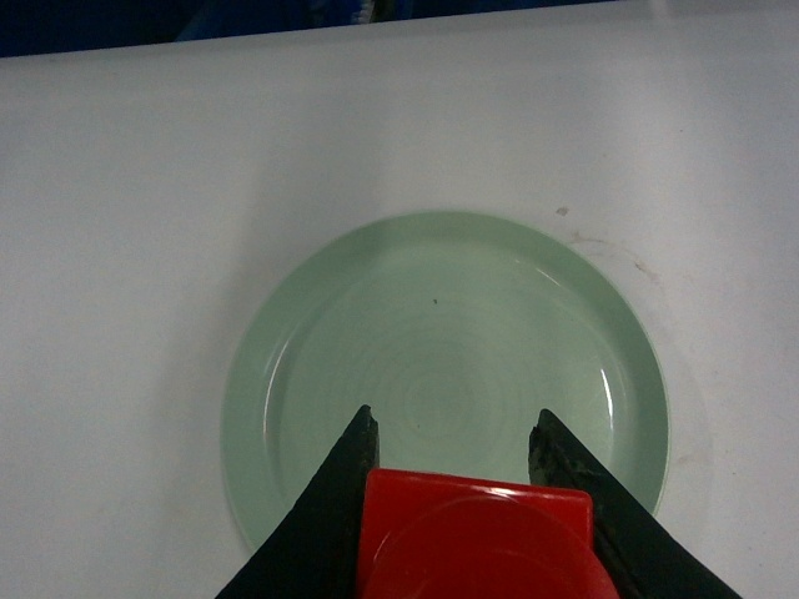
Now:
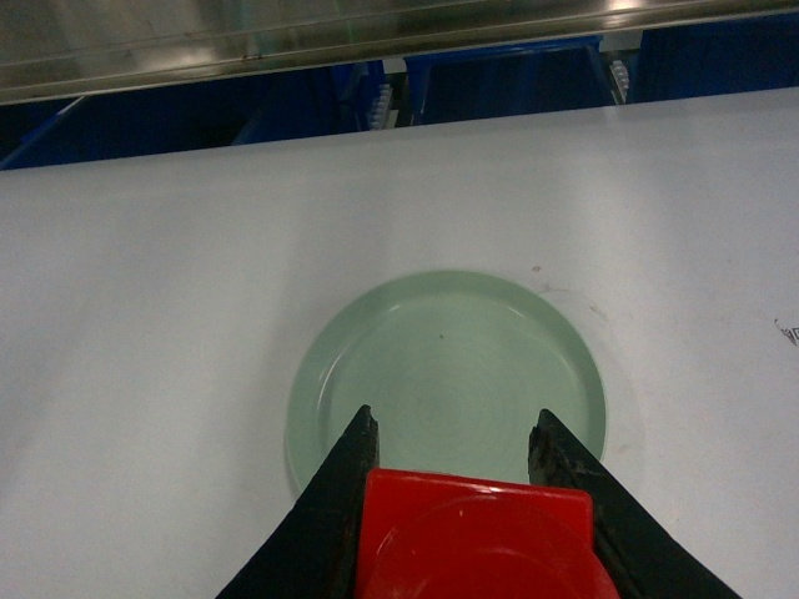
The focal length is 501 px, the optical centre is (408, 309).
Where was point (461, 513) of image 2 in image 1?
on the gripper
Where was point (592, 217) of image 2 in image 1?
[636, 143]
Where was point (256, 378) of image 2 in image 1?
[189, 352]
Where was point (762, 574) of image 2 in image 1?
out of view
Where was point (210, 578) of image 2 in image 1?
out of view
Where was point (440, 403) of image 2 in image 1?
[433, 392]
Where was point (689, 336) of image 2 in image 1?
[769, 306]
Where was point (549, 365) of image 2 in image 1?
[582, 342]
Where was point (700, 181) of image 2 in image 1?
[780, 97]
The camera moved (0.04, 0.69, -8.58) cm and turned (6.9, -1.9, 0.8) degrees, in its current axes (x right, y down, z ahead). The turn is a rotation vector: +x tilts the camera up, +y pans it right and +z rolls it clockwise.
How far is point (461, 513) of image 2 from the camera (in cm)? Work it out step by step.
Match in image 1: it moves with the camera, so can't triangulate
Estimated depth ≈ 6.3 cm
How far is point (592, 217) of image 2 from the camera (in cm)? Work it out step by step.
Match in image 1: (636, 143)
Lens distortion: small
Corrected for the turn = (636, 143) rotated by (-6.9, 1.9, -0.8) degrees = (647, 203)
Parallax in x = 647 - 592 = 55 px
Pixels from centre = 647 - 408 = 239 px
Depth = (focal length · move right - pixels from centre · move ahead) / parallax = (501 · 0.04 - 239 · (-8.58)) / 55 = (20.04 - (-2050.62)) / 55 = 2070.66 / 55 = 37.6 cm
